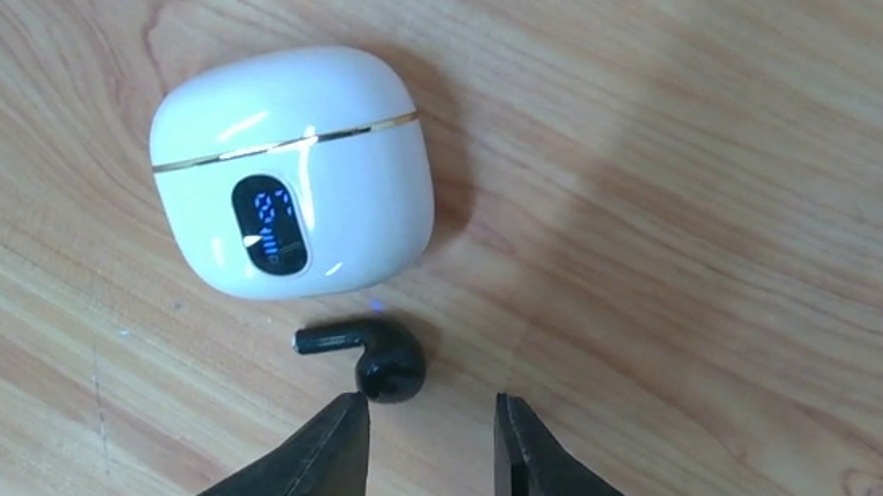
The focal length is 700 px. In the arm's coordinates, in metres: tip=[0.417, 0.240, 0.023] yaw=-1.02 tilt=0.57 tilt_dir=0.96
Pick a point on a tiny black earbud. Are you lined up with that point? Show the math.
Tiny black earbud: at (393, 367)
Spot straight below the gripper: (432, 395)
Error right in the image ~ -0.006 m
Error up in the image ~ 0.009 m
Image right, in the arm's axes = (cos(yaw), sin(yaw)) = (cos(-1.02), sin(-1.02)) = (0.523, -0.852)
Image up, in the arm's axes = (-sin(yaw), cos(yaw)) = (0.852, 0.523)
Move = error right * image right + error up * image up = -0.006 * (0.523, -0.852) + 0.009 * (0.852, 0.523) = (0.005, 0.010) m
Goal = tip + move = (0.417, 0.240) + (0.005, 0.010) = (0.422, 0.250) m
Length of the move = sqrt(0.005**2 + 0.010**2) = 0.011 m
Lined up (within 0.02 m)? 0.011 < 0.02, so yes
